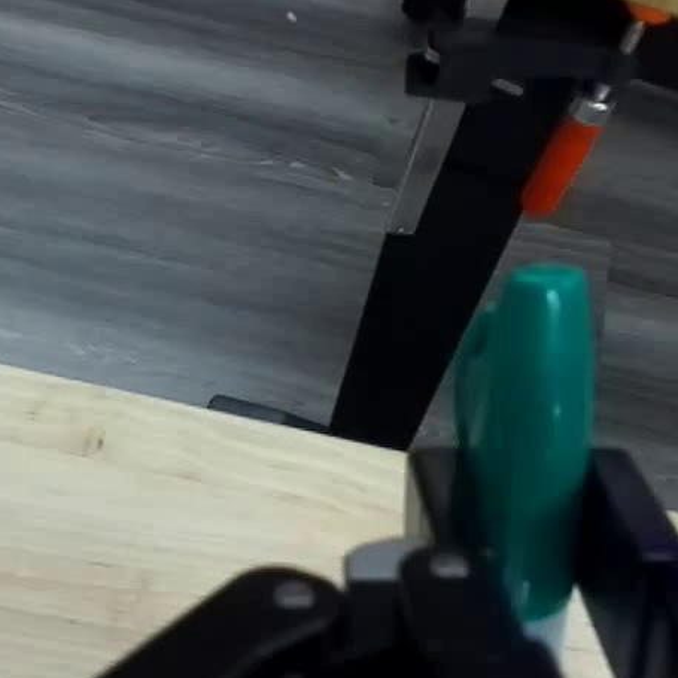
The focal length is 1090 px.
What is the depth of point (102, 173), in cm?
142.8
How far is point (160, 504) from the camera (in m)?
0.330
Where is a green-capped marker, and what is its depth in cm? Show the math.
Location: (522, 370)
Edge pixels: (461, 456), (589, 456)
Size in the image = 589 - 461 = 128 px
Physical size: about 1.9 cm
Depth = focal length * physical size / size in the image = 1090 * 1.9 / 128 = 16.2 cm
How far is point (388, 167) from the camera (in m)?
1.488
